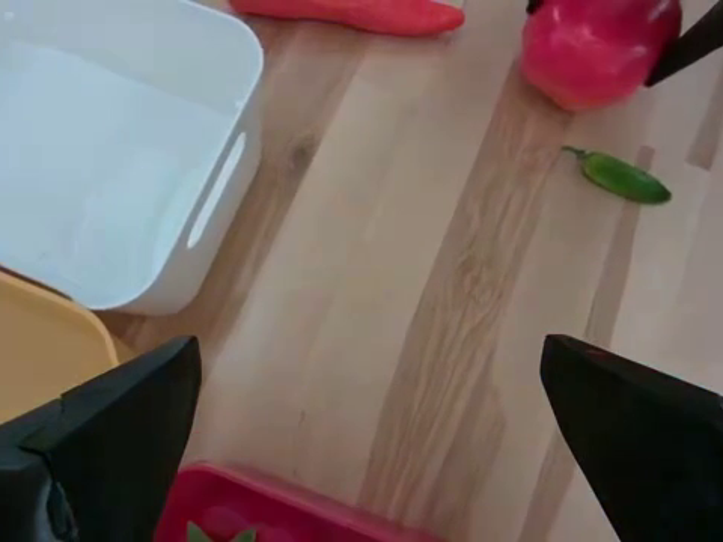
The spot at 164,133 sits twenty-eight centimetres from the camera.
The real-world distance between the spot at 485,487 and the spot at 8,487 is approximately twenty-four centimetres.
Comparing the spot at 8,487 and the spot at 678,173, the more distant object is the spot at 678,173.
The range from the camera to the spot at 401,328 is twenty-seven centimetres.
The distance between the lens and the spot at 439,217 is twenty-eight centimetres.
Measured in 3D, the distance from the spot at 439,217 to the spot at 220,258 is thirteen centimetres.
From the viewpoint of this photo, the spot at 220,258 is twenty-seven centimetres away.
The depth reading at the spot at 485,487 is twenty-five centimetres.
